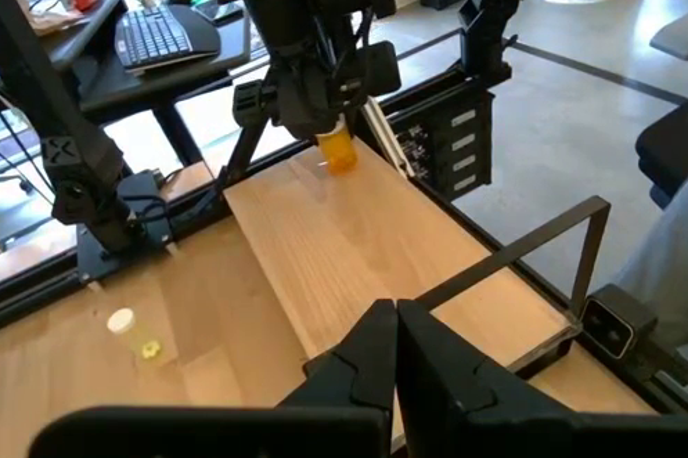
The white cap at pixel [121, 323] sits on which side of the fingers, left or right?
Left
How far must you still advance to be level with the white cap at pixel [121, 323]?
0.293 m
